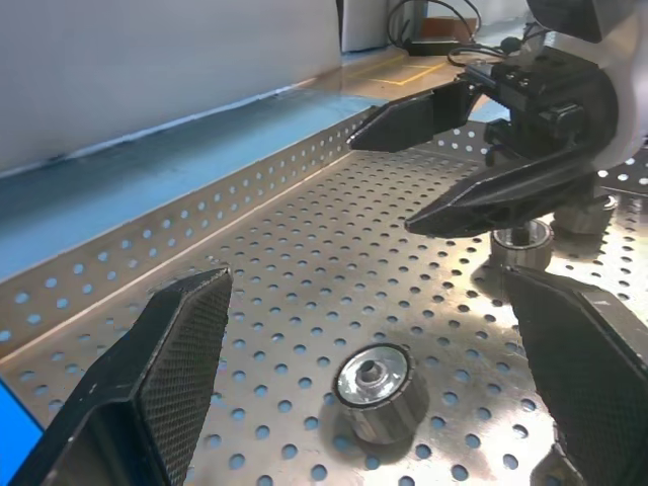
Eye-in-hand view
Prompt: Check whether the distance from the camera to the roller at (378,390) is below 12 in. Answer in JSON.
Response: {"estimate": true}

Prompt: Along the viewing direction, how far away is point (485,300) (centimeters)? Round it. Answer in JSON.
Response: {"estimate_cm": 23}

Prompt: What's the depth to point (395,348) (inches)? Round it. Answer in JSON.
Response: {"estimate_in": 7}

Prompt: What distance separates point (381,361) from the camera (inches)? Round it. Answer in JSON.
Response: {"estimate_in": 7}

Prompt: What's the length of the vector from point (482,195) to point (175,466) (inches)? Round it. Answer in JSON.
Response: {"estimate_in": 5}

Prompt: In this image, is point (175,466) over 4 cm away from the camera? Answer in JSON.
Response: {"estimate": true}

